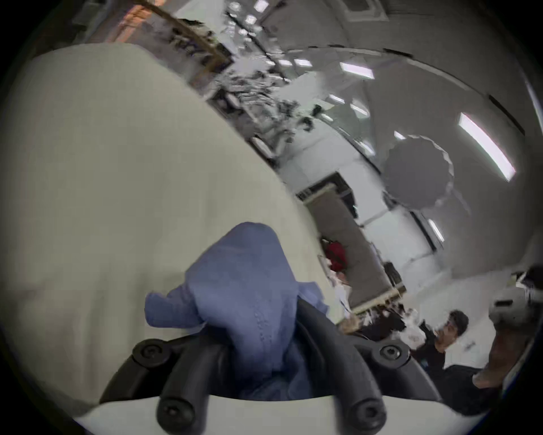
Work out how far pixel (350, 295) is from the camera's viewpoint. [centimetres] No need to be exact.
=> 101 cm
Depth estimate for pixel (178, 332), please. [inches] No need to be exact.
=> 6 in
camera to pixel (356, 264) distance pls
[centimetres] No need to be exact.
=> 107 cm
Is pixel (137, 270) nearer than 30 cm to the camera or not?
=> yes
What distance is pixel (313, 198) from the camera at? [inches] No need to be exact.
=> 60 in
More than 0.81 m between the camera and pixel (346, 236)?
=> yes
